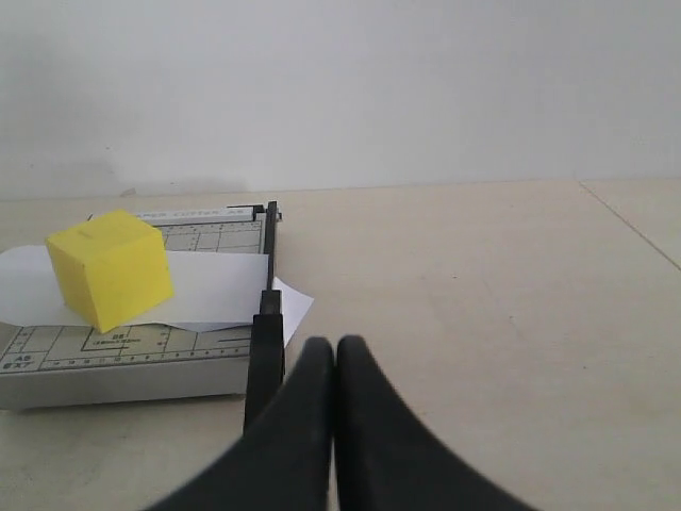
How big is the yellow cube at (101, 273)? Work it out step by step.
Actual size: about 8.5 cm
Edges: (60, 289), (164, 250)
Size in the image = sqrt((164 - 60)^2 + (289 - 250)^2) = 111 px
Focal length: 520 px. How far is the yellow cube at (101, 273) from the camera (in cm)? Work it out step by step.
Depth = focal length * actual size / size in the image = 520 * 8.5 / 111 = 39.8 cm
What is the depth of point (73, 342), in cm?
38.8
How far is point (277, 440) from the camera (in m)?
0.076
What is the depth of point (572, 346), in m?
0.434
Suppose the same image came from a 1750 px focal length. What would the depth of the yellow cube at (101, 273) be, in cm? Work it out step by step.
Depth = focal length * actual size / size in the image = 1750 * 8.5 / 111 = 134.0 cm
